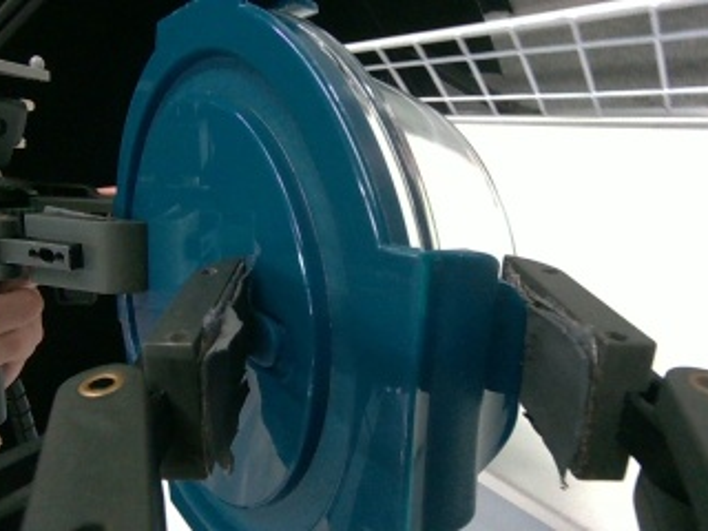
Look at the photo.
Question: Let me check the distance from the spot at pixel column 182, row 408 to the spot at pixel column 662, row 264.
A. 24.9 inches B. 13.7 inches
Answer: B.

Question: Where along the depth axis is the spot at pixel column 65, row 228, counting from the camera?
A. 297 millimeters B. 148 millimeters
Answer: B.

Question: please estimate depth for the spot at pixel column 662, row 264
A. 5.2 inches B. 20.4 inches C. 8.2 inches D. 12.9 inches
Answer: D.

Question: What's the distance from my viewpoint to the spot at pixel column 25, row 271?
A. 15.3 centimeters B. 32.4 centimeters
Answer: A.

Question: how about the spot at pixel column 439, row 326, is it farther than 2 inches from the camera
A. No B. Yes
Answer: B.

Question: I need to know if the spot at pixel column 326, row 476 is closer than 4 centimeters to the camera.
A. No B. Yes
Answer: A.

